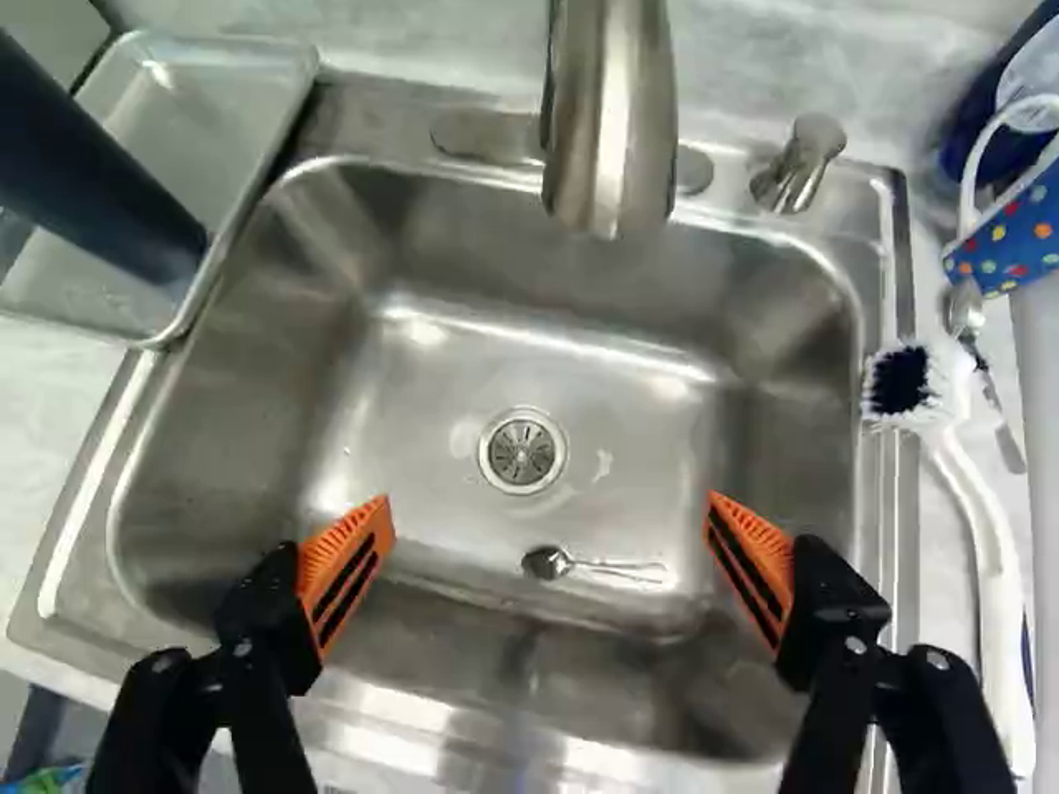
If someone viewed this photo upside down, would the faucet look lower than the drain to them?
yes
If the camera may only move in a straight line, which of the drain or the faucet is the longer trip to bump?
the drain
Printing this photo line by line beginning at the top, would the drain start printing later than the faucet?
yes
